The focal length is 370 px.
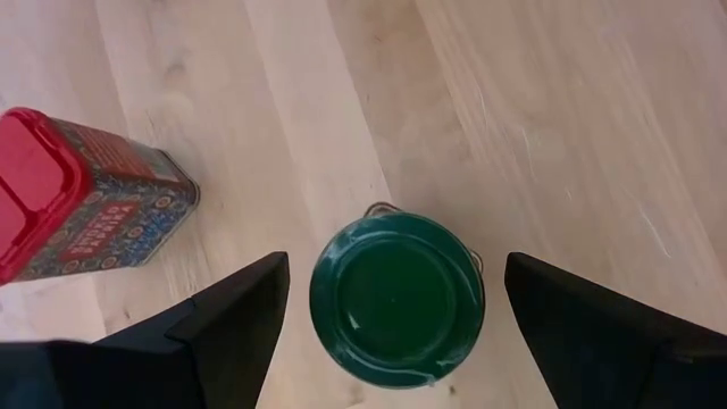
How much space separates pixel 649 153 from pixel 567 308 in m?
0.147

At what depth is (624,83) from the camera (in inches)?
7.35

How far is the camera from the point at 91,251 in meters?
0.174

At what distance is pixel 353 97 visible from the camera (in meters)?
0.206

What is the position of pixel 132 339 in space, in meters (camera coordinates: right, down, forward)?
(-0.039, 0.022, 0.060)

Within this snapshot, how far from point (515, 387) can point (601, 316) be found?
0.135 metres

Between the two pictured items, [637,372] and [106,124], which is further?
[106,124]

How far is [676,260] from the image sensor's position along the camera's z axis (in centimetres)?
17.8

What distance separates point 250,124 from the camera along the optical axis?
0.213 m

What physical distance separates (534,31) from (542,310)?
16.3cm

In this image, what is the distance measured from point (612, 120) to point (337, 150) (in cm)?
14.4

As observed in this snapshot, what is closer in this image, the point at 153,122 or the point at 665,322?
the point at 665,322

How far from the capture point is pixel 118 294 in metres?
0.218

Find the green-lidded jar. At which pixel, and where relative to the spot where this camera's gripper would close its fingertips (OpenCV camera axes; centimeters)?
[397, 300], offset (-0.3, 0.4, -1.8)

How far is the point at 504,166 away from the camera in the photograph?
7.57 inches

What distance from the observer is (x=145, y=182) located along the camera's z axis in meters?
0.172

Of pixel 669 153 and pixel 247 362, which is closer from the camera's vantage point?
pixel 247 362

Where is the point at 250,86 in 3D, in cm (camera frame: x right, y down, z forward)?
(-6.8, -7.1, 21.5)
